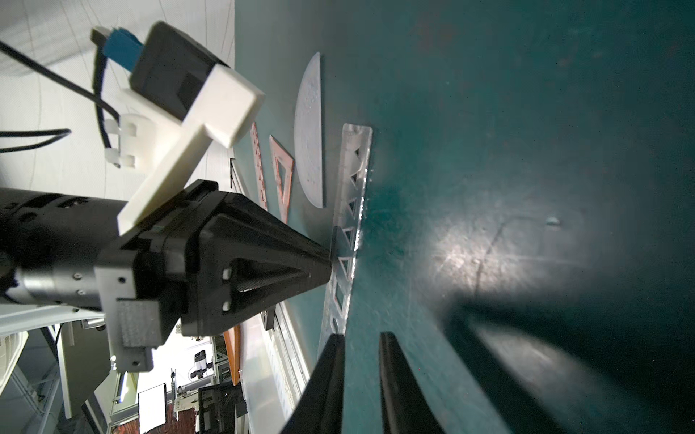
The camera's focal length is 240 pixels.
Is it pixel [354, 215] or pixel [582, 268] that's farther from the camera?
Pixel [354, 215].
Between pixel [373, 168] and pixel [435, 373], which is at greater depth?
Pixel [373, 168].
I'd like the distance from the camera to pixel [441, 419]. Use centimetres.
10.5cm.
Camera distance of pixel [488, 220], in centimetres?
8.5cm.
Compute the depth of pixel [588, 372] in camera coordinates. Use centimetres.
6.5cm.
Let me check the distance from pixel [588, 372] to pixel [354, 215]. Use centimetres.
11.3cm.
